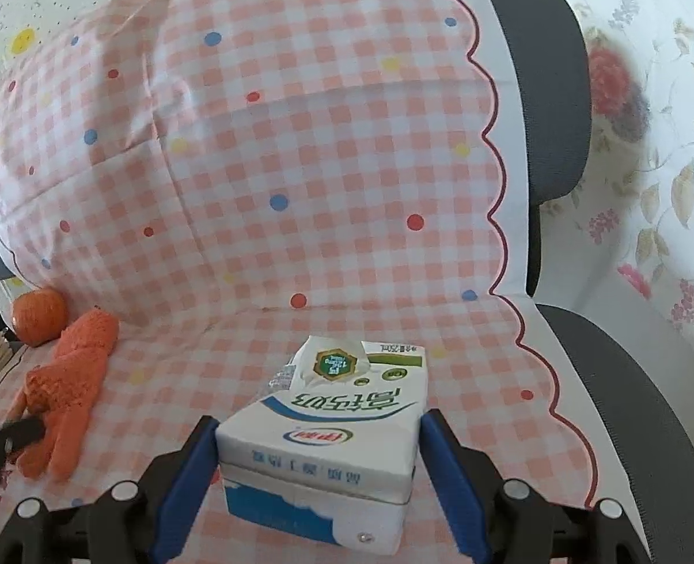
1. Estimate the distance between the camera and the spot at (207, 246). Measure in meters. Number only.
0.31
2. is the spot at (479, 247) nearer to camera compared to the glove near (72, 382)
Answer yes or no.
no
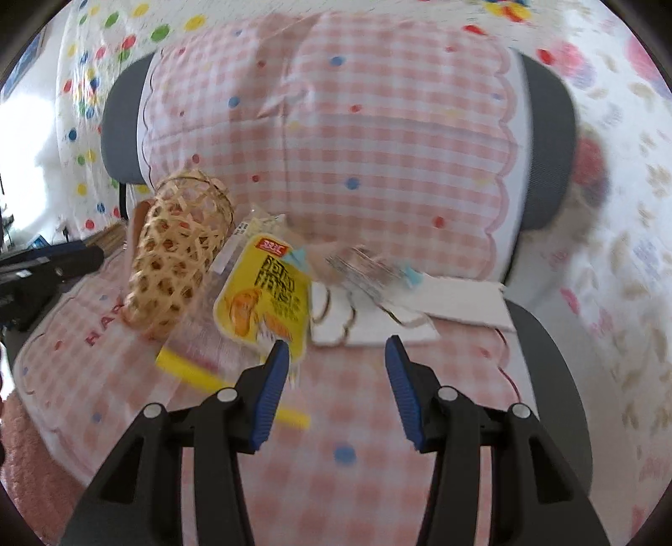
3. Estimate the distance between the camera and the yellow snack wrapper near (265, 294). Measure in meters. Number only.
0.21
